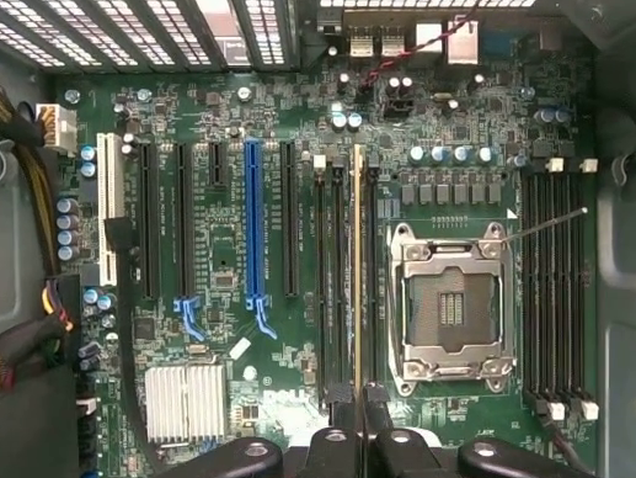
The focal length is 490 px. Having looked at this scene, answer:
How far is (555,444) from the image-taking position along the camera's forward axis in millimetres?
269

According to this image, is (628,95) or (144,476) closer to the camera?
(628,95)

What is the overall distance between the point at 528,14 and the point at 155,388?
29.4 cm

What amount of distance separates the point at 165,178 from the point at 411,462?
0.765 ft

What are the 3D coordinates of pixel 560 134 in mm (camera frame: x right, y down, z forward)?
(148, -63, 289)

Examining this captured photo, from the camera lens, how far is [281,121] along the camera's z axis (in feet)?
0.943

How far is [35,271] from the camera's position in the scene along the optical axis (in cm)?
27.4

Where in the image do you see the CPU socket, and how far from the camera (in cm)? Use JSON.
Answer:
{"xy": [450, 311], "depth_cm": 28.7}

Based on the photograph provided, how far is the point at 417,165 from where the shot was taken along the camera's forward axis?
11.33 inches

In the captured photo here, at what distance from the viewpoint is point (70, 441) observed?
0.258m

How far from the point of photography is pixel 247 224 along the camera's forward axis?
27.8cm

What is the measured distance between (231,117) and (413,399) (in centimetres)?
20.0

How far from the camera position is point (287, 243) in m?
0.285

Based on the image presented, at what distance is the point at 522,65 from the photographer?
289mm

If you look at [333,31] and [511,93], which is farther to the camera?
[511,93]

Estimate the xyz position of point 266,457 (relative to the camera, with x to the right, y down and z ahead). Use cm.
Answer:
(-1.0, 4.4, 9.7)

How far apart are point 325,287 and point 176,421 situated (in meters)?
0.115

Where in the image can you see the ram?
(356,267)
